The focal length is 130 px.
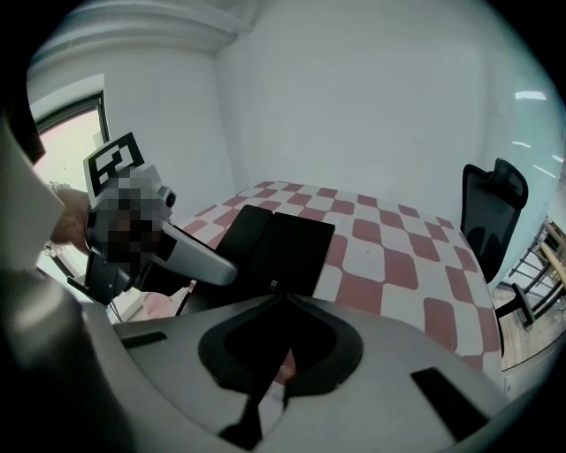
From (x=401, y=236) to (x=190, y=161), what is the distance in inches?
35.02

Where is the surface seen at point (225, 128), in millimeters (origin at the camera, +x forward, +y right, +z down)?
(604, -323, -540)

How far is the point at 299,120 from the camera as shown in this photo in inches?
16.48

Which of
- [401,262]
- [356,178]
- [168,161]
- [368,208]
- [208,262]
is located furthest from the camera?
[168,161]

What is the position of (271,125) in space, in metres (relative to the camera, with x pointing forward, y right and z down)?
(0.480, -0.054, -0.426)

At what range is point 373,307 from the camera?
0.474 ft

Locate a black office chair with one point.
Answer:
(491, 213)

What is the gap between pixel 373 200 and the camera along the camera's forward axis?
0.393 m

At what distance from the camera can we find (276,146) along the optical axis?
519 millimetres

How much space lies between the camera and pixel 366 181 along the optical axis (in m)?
0.403

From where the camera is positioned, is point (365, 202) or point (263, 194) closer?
point (365, 202)

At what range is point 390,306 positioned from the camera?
140 mm

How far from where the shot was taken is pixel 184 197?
0.594 metres

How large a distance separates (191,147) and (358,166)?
766 mm

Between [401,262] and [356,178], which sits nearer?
[401,262]

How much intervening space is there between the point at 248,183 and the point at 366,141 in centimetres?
59.5

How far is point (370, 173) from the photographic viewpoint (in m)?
0.385

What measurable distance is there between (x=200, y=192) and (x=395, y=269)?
0.849 meters
